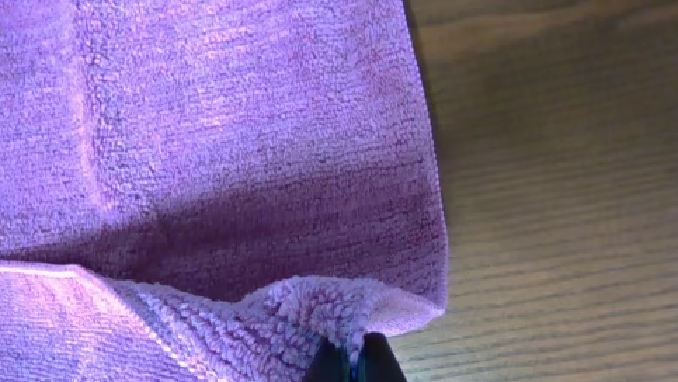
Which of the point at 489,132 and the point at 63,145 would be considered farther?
the point at 63,145

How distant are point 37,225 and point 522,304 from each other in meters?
0.214

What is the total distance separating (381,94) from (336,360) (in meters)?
0.134

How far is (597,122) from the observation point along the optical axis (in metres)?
0.182

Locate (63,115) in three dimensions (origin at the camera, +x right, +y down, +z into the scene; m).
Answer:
(-0.125, -0.034, 0.210)

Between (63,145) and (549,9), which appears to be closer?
(549,9)

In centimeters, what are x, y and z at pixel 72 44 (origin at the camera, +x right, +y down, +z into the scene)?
(-12.2, -6.7, 21.2)

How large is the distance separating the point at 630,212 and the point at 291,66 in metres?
0.151

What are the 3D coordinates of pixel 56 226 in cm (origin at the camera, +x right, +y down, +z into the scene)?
(-12.6, 1.6, 20.5)

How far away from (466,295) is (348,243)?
2.08 inches

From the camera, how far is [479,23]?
19.1 cm

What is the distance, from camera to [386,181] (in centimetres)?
18.8

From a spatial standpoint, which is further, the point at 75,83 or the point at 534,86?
the point at 75,83

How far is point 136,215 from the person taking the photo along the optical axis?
200 mm

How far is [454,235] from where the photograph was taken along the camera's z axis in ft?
0.613

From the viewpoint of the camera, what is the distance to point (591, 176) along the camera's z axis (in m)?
0.180

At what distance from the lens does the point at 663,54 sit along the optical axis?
0.180m

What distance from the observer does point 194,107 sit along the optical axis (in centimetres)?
20.1

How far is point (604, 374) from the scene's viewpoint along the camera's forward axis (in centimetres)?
17.4

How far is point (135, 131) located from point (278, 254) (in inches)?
3.32

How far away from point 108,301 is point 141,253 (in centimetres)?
2.3
